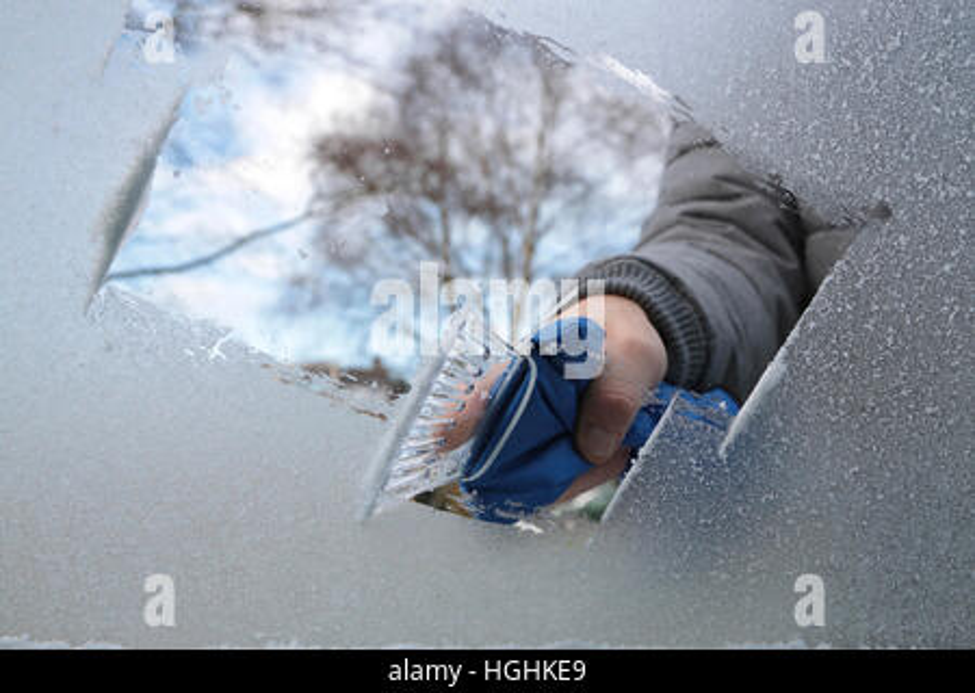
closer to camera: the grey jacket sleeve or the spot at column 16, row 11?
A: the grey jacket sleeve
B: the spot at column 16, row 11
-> B: the spot at column 16, row 11
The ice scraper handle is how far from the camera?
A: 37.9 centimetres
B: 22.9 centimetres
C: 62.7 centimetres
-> C: 62.7 centimetres
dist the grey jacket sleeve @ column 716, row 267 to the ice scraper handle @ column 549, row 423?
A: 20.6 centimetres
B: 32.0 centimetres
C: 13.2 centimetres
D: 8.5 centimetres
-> A: 20.6 centimetres
